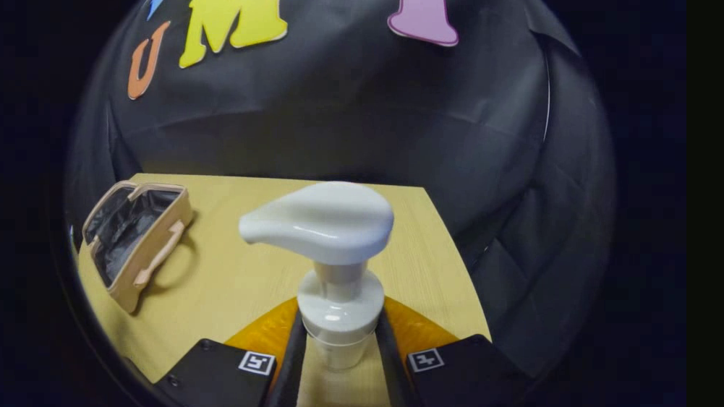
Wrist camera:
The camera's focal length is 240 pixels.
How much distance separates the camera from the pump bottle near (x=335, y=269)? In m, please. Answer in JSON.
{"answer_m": 0.085}

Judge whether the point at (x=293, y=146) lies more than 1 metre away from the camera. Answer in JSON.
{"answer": false}

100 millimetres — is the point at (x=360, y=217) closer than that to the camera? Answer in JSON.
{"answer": true}

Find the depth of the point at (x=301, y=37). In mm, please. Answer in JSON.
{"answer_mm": 406}

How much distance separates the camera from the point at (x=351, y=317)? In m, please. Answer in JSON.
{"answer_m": 0.100}

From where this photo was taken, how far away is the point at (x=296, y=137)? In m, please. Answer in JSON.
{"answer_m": 0.566}

